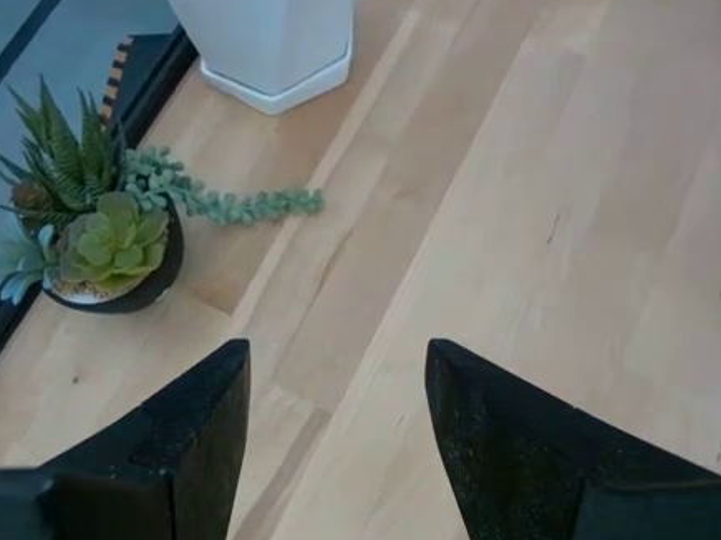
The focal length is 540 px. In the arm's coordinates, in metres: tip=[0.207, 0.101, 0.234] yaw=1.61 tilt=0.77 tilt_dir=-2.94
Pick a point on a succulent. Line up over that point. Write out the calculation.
Succulent: at (103, 244)
Where the gripper would land: (367, 449)
Error right in the picture ≈ -0.143 m
Error up in the picture ≈ 0.110 m
Picture right, in the arm's axes = (cos(yaw), sin(yaw)) = (cos(1.61), sin(1.61)) = (-0.039, 0.999)
Picture up, in the arm's axes = (-sin(yaw), cos(yaw)) = (-0.999, -0.039)
Move = error right · picture right + error up · picture up = -0.143 · (-0.039, 0.999) + 0.110 · (-0.999, -0.039) = (-0.104, -0.147) m
Goal = tip + move = (0.207, 0.101) + (-0.104, -0.147) = (0.103, -0.046) m
Distance to move = √((-0.104)² + (-0.147)²) = 0.180 m
Lined up before moving (within 0.02 m)? 0.180 ≥ 0.02, so no
